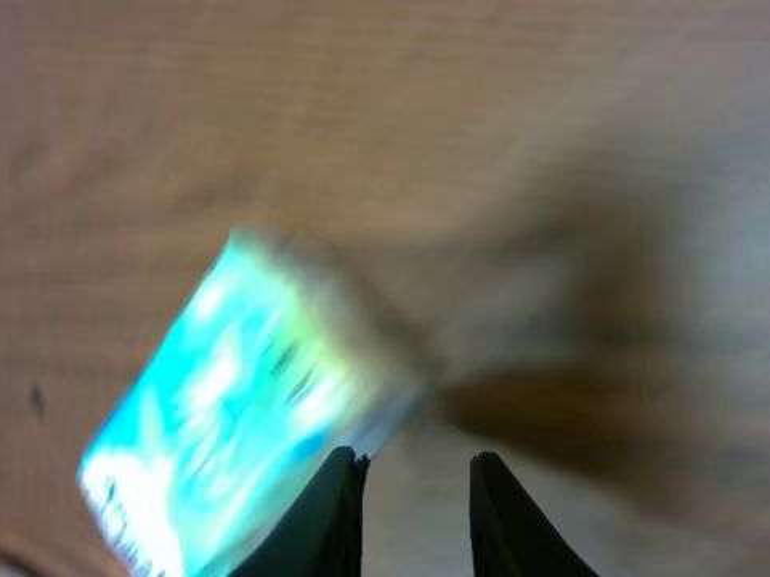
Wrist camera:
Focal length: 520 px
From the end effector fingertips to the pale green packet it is 2 inches.
